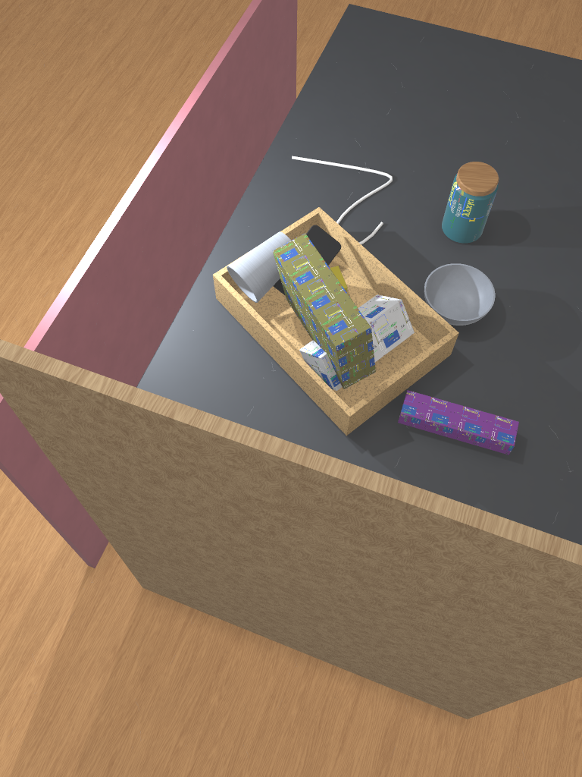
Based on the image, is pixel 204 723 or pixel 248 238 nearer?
pixel 248 238

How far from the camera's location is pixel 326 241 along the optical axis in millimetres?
1374

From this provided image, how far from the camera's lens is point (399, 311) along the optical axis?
1293 millimetres

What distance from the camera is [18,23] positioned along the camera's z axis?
287.9cm

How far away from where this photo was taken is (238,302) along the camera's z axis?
132.4cm

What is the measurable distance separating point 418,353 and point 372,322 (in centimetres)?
13.8

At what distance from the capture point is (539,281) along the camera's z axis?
1438mm

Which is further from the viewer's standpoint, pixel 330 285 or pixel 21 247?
pixel 21 247

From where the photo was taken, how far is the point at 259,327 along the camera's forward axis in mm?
1311

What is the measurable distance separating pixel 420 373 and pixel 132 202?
633 mm

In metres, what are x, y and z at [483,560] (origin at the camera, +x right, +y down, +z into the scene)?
(0.207, 0.185, 0.786)

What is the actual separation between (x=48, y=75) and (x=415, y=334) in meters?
2.08

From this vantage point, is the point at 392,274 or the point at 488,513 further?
the point at 392,274

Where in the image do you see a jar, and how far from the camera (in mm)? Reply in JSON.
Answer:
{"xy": [470, 202], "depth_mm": 1375}

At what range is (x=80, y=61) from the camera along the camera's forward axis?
2771 millimetres

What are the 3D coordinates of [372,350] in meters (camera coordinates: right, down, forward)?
(0.133, -0.063, 1.192)

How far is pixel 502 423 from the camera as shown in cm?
124.7

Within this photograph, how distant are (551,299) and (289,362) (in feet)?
1.77
